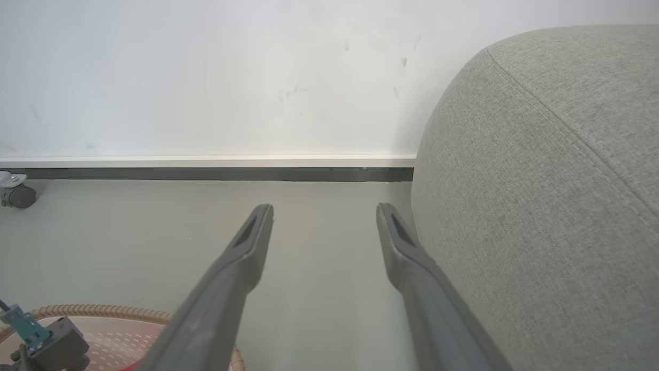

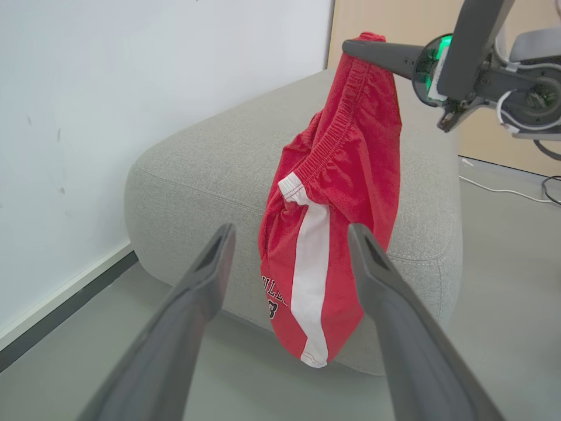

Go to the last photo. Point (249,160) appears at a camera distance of four hundred fifty-one millimetres.
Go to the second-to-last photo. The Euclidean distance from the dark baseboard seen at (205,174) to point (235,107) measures one hundred ninety-eight millimetres.
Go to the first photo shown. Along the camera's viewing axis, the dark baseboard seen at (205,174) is six hundred five millimetres out.
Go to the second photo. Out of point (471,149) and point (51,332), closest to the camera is point (51,332).
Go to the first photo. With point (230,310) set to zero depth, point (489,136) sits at one hundred thirty-three millimetres.
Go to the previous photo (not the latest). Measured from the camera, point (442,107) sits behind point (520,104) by one hundred eleven millimetres.
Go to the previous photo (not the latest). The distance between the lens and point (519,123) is one hundred seventy-nine millimetres.
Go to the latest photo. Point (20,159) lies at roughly four hundred thirty-three millimetres from the camera.
